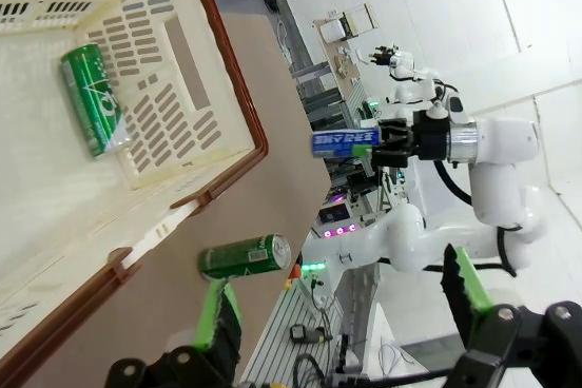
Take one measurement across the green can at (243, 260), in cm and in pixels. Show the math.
Physical size ≈ 4.7 cm
Opposite edges: (240, 242), (247, 274)
Size in pixels = √((247 - 240)² + (274 - 242)²) = 33 px
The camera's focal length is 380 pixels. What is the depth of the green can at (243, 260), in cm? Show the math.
Depth = focal length · physical size / size in pixels = 380 · 4.7 / 33 = 54.1 cm
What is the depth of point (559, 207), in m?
3.689
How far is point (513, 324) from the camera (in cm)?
8.6
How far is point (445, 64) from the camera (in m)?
4.037
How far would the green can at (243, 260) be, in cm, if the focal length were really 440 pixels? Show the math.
Depth = focal length · physical size / size in pixels = 440 · 4.7 / 33 = 62.7 cm
